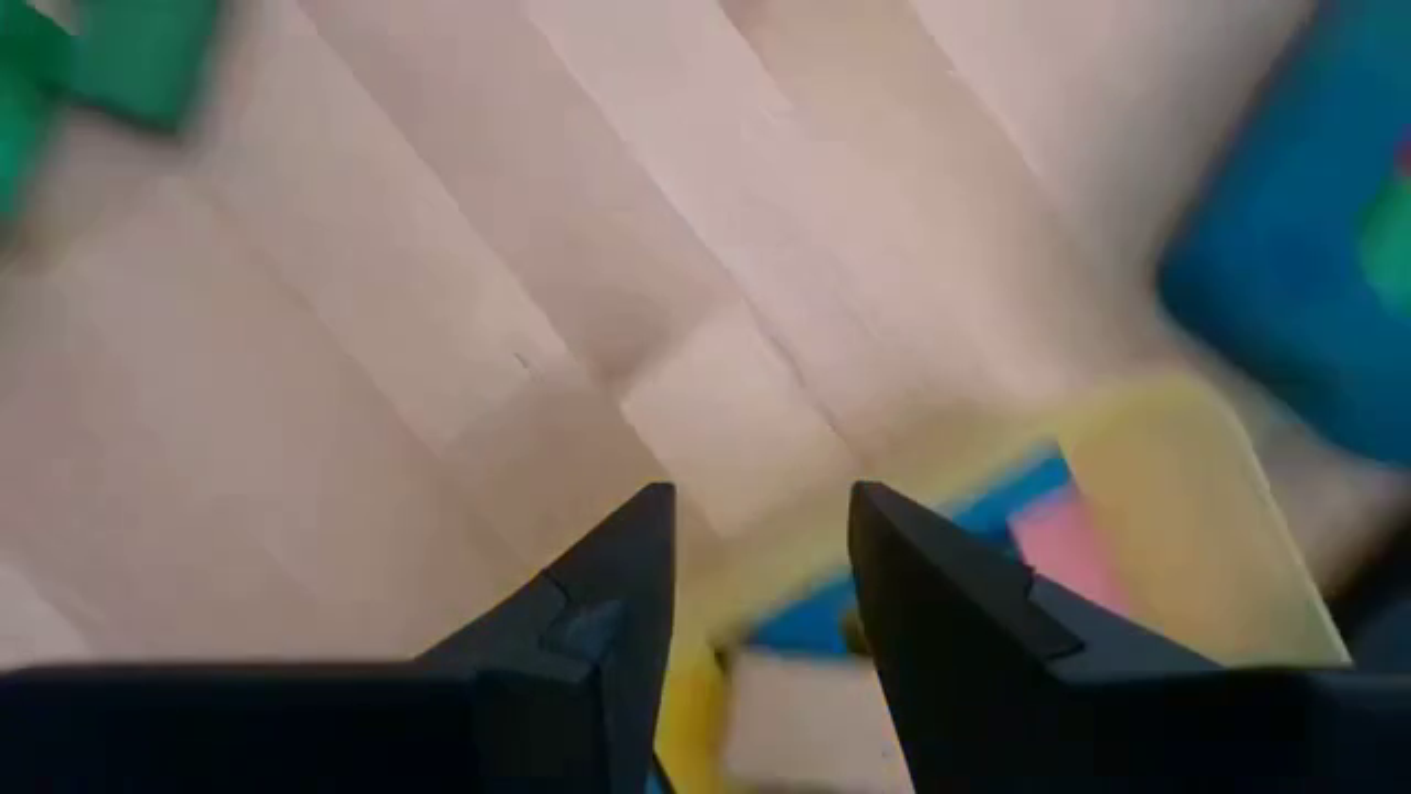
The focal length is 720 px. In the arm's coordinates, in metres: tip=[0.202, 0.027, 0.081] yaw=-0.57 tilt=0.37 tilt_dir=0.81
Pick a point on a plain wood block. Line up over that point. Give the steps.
Plain wood block: at (728, 420)
Spot straight below the gripper: (715, 458)
Gap right in the image ≈ 0.004 m
Gap up in the image ≈ 0.011 m
Image right, in the arm's axes = (cos(yaw), sin(yaw)) = (cos(-0.57), sin(-0.57)) = (0.842, -0.540)
Image up, in the arm's axes = (-sin(yaw), cos(yaw)) = (0.540, 0.842)
Move = gap right · image right + gap up · image up = 0.004 · (0.842, -0.540) + 0.011 · (0.540, 0.842) = (0.009, 0.007) m
New position = tip + move = (0.202, 0.027) + (0.009, 0.007) = (0.211, 0.034) m
Distance to move = √(0.009² + 0.007²) = 0.011 m
Lined up already (within 0.02 m)? 0.011 < 0.02, so yes
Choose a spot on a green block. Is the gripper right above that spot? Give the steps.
Green block: at (144, 36)
Spot straight below the gripper: (715, 458)
Gap right in the image ≈ -0.140 m
Gap up in the image ≈ 0.104 m
Image right, in the arm's axes = (cos(yaw), sin(yaw)) = (cos(-0.57), sin(-0.57)) = (0.842, -0.540)
Image up, in the arm's axes = (-sin(yaw), cos(yaw)) = (0.540, 0.842)
Move = gap right · image right + gap up · image up = -0.140 · (0.842, -0.540) + 0.104 · (0.540, 0.842) = (-0.062, 0.163) m
New position = tip + move = (0.202, 0.027) + (-0.062, 0.163) = (0.140, 0.190) m
Distance to move = √((-0.062)² + 0.163²) = 0.174 m
Lined up (within 0.02 m)? 0.174 ≥ 0.02, so no
